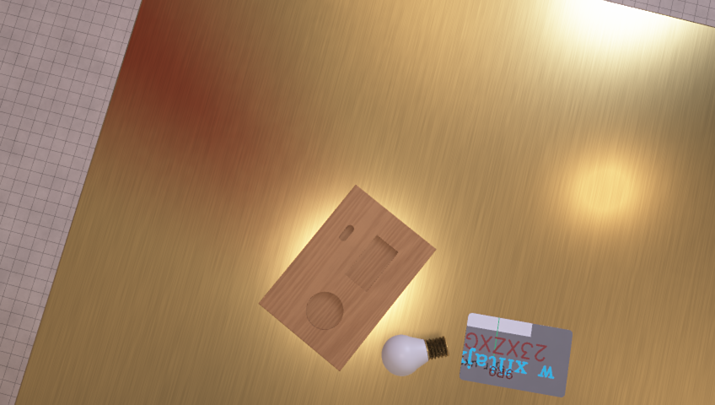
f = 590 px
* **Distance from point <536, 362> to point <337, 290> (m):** 0.17 metres
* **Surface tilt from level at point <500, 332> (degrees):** 0°
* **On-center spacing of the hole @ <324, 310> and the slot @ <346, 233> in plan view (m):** 0.06 metres
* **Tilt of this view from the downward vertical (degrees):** 7°
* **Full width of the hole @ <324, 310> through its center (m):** 0.03 metres
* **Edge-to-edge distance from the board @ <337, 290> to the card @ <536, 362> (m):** 0.05 metres
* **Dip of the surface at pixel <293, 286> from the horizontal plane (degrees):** 0°
